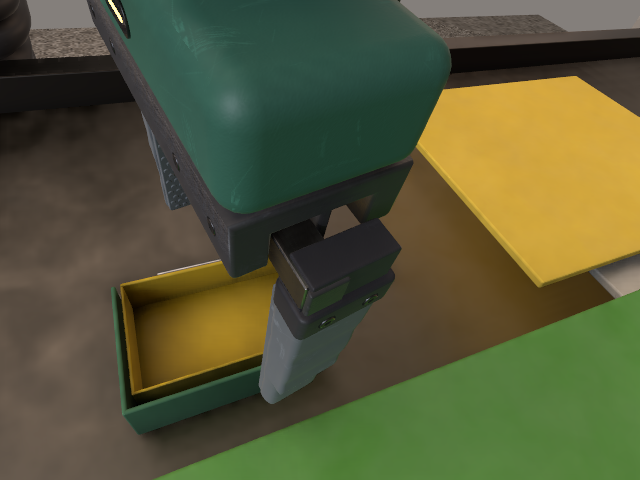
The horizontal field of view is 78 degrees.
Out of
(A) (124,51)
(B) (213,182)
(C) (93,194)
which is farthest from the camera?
(C) (93,194)

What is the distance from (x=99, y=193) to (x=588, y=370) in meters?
0.412

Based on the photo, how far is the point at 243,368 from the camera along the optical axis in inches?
10.34

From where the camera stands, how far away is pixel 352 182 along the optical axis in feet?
0.278

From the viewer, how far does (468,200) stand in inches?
14.01

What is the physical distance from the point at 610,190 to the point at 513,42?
1.297ft

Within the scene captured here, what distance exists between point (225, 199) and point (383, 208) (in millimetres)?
47

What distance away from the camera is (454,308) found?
1.122 ft

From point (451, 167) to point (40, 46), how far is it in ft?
8.532

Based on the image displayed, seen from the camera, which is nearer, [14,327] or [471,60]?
[14,327]

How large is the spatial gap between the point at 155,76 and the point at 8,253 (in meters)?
0.337

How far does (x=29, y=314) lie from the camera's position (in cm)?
29.2

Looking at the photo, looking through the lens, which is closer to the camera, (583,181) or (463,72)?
(583,181)

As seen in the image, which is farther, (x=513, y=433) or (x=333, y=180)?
(x=513, y=433)

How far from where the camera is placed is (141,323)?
0.292 m

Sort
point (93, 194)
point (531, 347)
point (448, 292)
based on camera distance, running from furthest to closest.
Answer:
1. point (93, 194)
2. point (448, 292)
3. point (531, 347)

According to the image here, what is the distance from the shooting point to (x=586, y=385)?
0.214 meters

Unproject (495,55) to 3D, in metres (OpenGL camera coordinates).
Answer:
(0.292, 0.307, -0.657)

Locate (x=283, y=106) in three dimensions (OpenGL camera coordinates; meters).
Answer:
(-0.005, 0.019, -0.056)

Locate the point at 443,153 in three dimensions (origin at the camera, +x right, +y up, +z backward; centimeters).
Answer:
(12.4, 8.7, -39.7)

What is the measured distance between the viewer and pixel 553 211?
358mm

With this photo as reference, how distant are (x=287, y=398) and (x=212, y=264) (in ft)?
0.366

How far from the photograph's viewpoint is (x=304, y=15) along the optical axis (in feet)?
0.215
